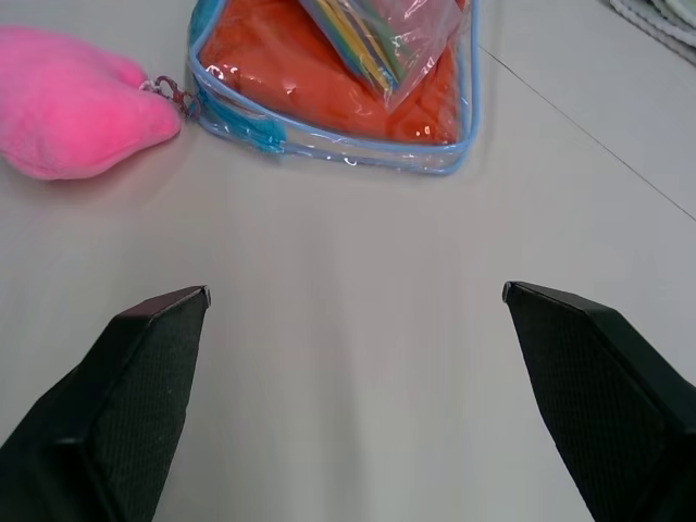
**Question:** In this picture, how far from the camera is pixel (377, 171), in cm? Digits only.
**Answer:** 27

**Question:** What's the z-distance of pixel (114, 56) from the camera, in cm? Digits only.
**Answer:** 25

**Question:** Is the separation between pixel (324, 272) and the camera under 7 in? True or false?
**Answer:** false

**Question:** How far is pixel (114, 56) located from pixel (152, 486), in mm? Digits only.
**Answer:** 256

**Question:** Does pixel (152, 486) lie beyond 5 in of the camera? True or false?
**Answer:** false

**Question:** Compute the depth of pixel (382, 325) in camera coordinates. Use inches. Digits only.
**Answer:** 9

